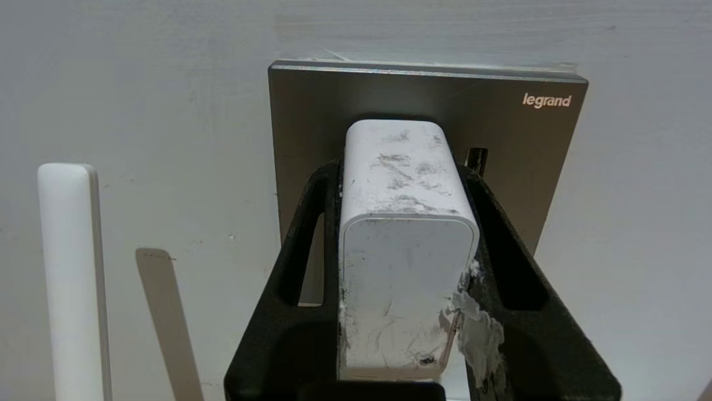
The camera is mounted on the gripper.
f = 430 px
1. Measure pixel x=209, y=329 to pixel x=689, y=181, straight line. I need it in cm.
18.2 centimetres.
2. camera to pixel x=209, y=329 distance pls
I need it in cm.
17.9 centimetres.
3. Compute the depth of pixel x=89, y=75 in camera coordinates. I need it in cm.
12.2 centimetres.
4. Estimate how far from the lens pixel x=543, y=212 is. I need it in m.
0.133 metres.
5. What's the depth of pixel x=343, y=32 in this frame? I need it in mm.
112 millimetres.
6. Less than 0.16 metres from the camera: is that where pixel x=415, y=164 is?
Yes.
